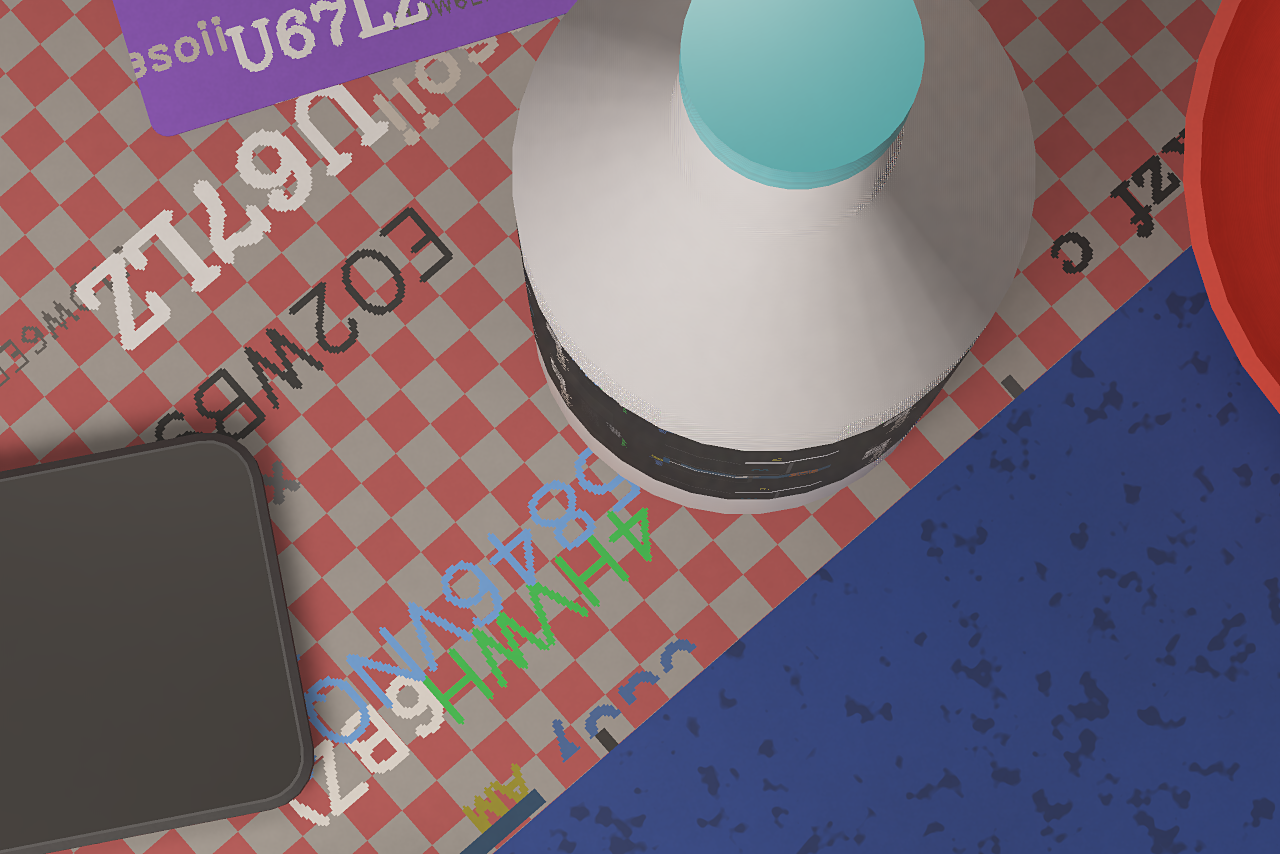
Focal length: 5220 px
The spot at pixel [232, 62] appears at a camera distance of 94.2 cm.
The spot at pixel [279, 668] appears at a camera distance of 92.6 cm.
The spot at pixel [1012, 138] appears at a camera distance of 74.6 cm.
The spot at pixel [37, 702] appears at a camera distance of 92.6 cm.
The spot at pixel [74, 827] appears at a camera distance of 92.4 cm.
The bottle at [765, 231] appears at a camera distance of 69.7 cm.
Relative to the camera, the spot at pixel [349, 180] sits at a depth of 94.2 cm.
